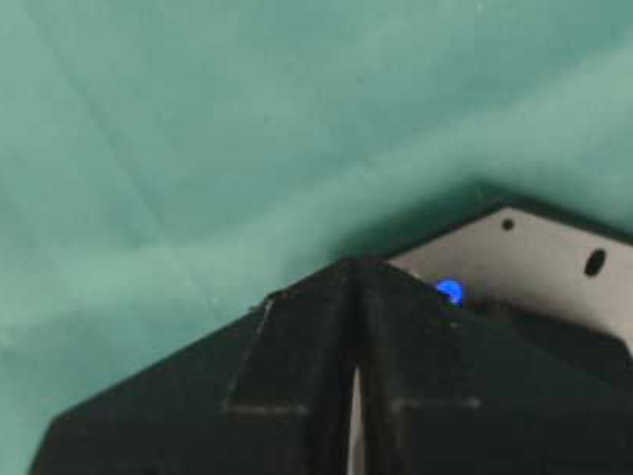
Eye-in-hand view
- Let me check the distance from point (284, 241) to point (141, 79). In millimeters, please.
- 79 millimeters
- How much distance separates the camera from point (284, 241), in millimeters?
- 382 millimeters
- what depth is point (256, 188) at
In millimeters, please.
- 374 millimeters
- What's the spatial distance between point (630, 273) and point (325, 154), in millimeters?
- 122 millimeters
